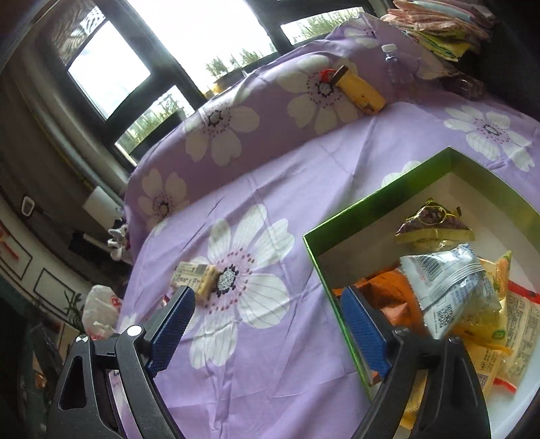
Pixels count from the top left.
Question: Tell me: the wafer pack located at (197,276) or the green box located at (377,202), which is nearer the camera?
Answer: Looks like the green box.

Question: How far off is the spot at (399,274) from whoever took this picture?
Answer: Around 137 mm.

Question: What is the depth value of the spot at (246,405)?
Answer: About 164 mm from the camera.

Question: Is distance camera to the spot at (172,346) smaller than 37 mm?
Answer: Nope

